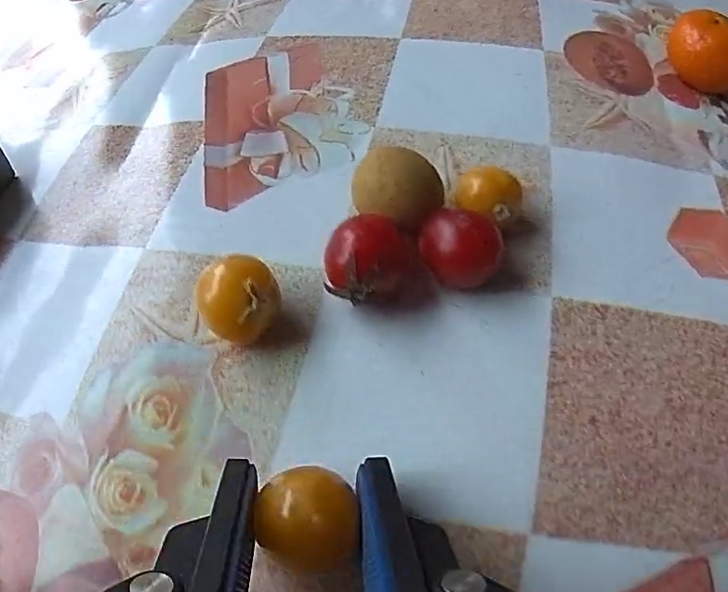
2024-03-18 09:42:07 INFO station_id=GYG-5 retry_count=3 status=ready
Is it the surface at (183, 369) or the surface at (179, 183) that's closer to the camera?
surface at (183, 369)
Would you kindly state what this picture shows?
The picture shows a gripper grasping a small round fruit on a patterned tablecloth, with several other round fruits placed nearby.
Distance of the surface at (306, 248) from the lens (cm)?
17.2
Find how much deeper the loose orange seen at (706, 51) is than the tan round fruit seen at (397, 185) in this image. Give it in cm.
3.4
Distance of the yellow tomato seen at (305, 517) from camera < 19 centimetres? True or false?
true
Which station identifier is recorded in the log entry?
GYG-5
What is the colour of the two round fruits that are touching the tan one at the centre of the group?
Red
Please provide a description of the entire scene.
A gripper with two dark jaws holds a small, round, yellow-orange fruit above a table covered with a checked cloth printed with roses, gifts and starfish. Further ahead lie two red tomato-like fruits, a tan round fruit and two more yellow-orange ones. An orange citrus fruit rests near the upper right corner.
